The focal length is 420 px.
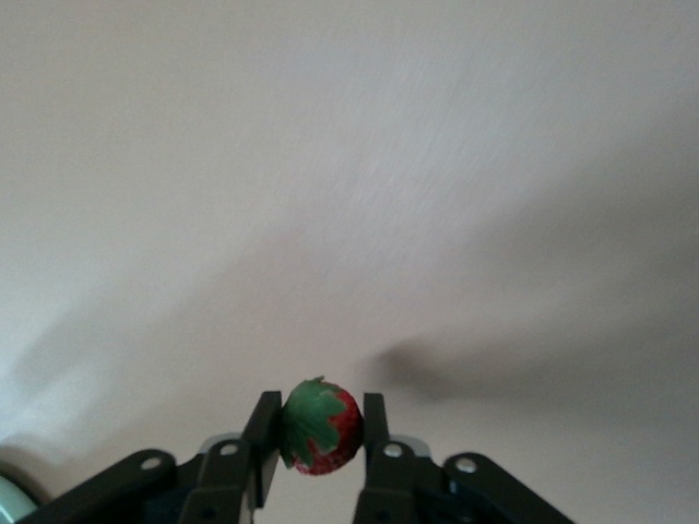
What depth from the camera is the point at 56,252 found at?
0.930ft

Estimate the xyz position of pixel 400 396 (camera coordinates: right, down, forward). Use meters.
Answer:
(0.023, 0.063, 0.200)

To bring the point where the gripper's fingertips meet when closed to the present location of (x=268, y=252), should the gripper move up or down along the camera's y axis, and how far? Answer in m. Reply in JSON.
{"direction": "up", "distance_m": 0.065}

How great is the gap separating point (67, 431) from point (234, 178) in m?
0.256

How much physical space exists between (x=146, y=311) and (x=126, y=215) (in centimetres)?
5.9

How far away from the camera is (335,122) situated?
0.188 metres

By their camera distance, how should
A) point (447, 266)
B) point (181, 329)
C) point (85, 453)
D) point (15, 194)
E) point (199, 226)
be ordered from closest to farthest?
1. point (447, 266)
2. point (199, 226)
3. point (181, 329)
4. point (15, 194)
5. point (85, 453)

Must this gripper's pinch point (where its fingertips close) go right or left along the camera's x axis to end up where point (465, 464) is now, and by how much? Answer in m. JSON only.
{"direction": "right", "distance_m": 0.040}

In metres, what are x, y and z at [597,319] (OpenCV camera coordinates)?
(0.094, 0.021, 0.161)

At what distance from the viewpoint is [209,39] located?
0.672 ft

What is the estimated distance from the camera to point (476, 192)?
17.0cm

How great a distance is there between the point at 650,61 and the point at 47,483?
0.478 meters

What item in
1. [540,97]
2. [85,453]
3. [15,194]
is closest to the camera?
[540,97]

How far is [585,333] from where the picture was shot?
6.42 inches

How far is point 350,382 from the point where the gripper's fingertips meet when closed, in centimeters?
4.7

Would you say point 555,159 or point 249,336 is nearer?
point 555,159

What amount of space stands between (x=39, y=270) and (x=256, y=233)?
189 millimetres

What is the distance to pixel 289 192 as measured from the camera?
0.667 feet

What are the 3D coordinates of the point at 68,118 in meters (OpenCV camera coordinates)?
(-0.172, -0.088, 0.254)

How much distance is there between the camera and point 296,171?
7.86 inches

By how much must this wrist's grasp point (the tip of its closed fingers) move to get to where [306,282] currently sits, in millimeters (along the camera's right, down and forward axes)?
(-12, -51, 45)

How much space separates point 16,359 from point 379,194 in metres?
0.327

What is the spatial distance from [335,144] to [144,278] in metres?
0.148

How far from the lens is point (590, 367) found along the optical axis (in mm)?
165

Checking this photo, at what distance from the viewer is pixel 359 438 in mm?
139

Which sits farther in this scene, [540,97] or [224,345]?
[224,345]

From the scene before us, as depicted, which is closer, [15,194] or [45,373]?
[15,194]
